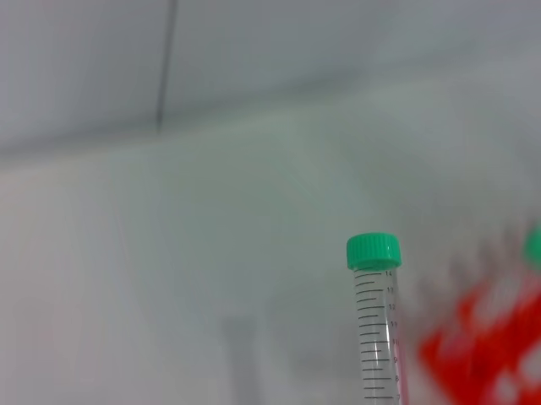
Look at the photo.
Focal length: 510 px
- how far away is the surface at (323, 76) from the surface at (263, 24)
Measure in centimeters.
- 9.6 cm.
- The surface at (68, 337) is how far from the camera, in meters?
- 0.250 m.
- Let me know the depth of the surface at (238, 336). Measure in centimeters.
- 27.6 cm.
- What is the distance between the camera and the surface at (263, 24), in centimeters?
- 37.1 cm.
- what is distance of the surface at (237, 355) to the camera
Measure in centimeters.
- 26.9 cm.
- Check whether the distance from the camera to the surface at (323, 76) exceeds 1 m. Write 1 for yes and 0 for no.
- 0
